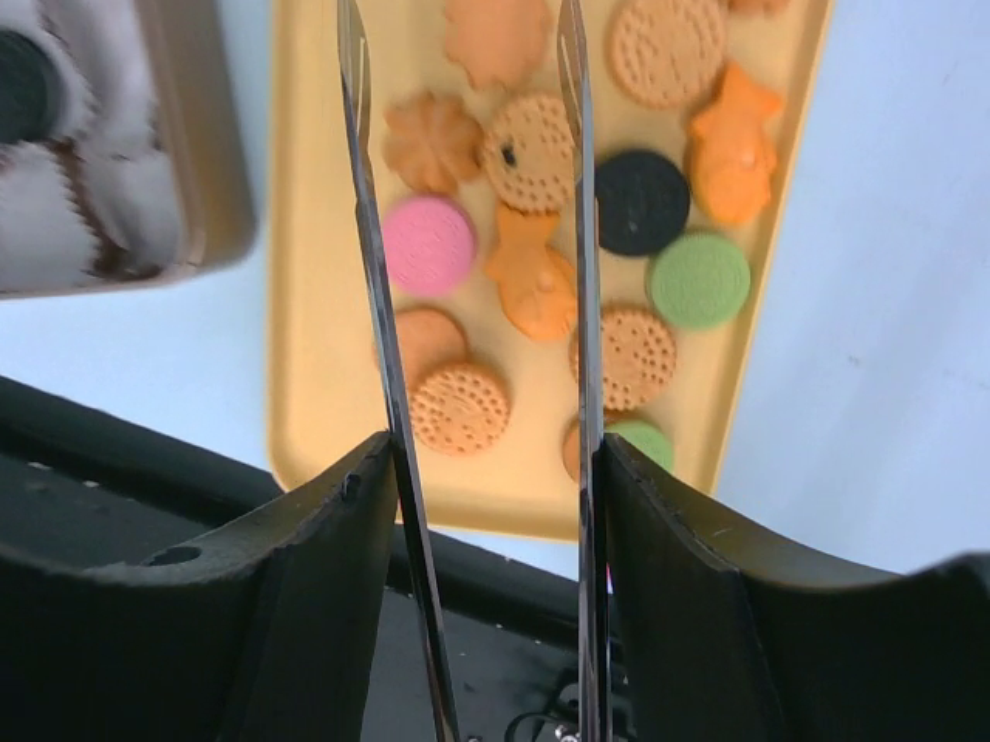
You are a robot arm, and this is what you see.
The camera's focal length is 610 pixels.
[INFO] range to the round tan biscuit from gripper tips (cm): 15.1
